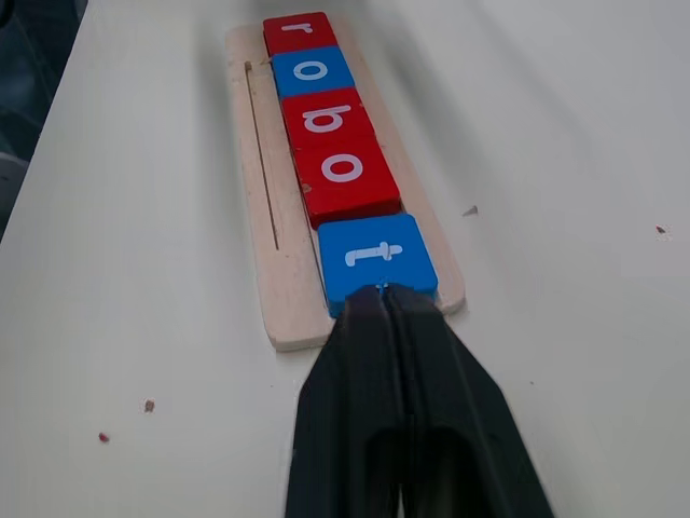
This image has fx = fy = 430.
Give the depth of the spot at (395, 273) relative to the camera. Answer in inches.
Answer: Roughly 5.0 in from the viewpoint.
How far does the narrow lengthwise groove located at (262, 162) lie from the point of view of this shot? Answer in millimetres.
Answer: I'd say 165 mm.
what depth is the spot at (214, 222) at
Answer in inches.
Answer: It's about 6.2 in away.
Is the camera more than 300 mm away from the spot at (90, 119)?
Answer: no
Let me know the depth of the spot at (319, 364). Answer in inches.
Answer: That's 3.0 in.
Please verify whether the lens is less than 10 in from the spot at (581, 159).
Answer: yes
